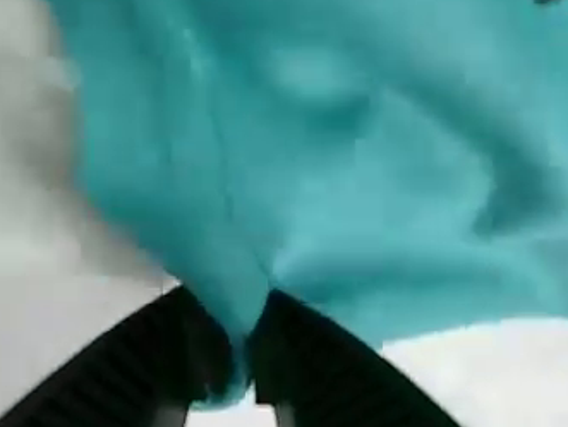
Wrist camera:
What is the distance between pixel (x=115, y=371) and pixel (x=476, y=410), measured point to point, in m? Tell me briefly.
=> Straight-line distance, pixel (x=115, y=371) to pixel (x=476, y=410): 0.10 metres.
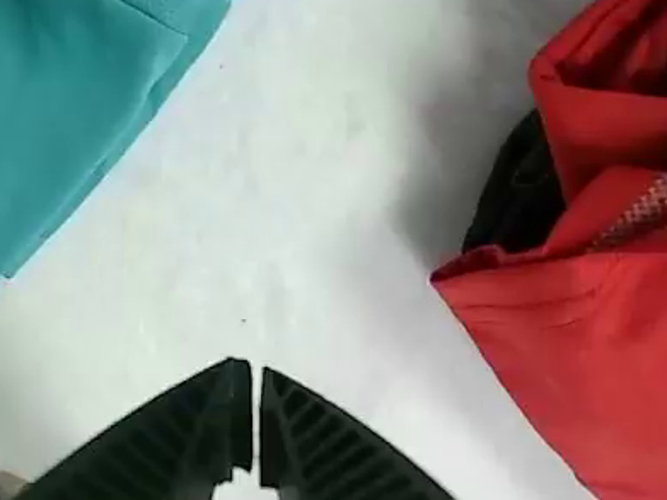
What is the distance between pixel (x=664, y=69) and pixel (x=11, y=128), measured point to point, in m? Tell me briefly.
=> Straight-line distance, pixel (x=664, y=69) to pixel (x=11, y=128): 0.18 metres.
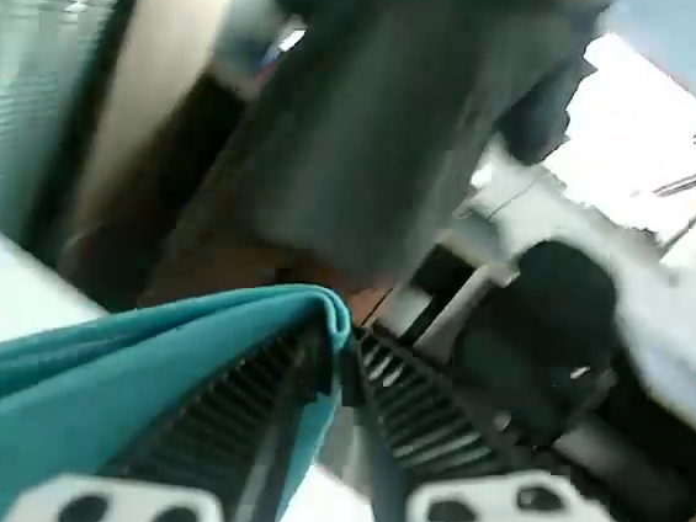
What is the distance between pixel (x=203, y=269) and pixel (x=457, y=140), measured point to point, in m? Tell me briefly.
=> Straight-line distance, pixel (x=203, y=269) to pixel (x=457, y=140): 0.61 metres.
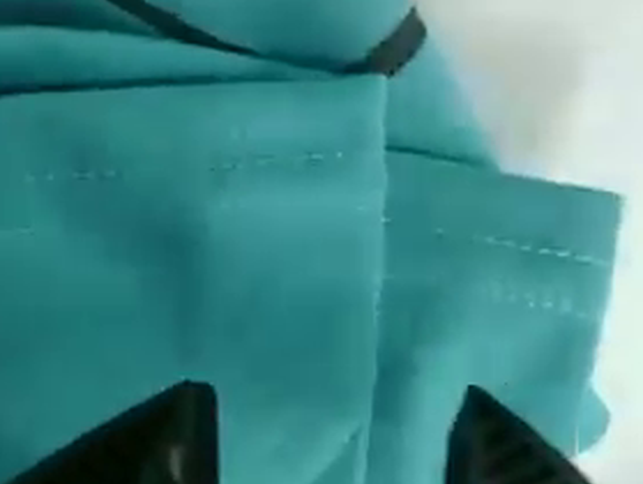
What is the distance between pixel (x=473, y=111) and pixel (x=268, y=178), measured point to point, in m? Tell me briefly.
=> Straight-line distance, pixel (x=473, y=111) to pixel (x=268, y=178): 0.03 metres.
